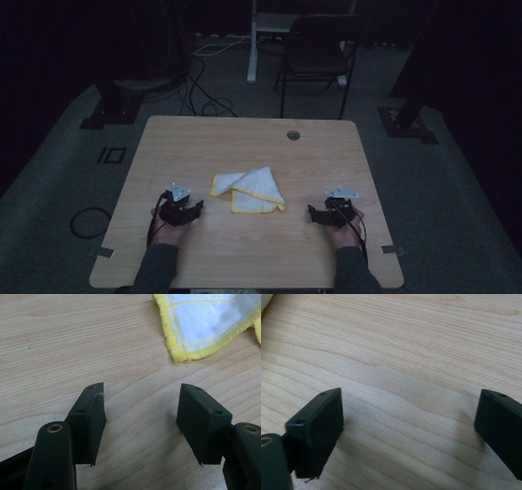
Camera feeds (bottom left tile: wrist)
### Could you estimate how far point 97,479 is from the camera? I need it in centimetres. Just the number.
9.2

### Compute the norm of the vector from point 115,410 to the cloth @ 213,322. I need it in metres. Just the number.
0.102

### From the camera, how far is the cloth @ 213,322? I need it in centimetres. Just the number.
13.8

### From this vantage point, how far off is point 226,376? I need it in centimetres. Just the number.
12.7

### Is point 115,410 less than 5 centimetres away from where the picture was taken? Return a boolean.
False

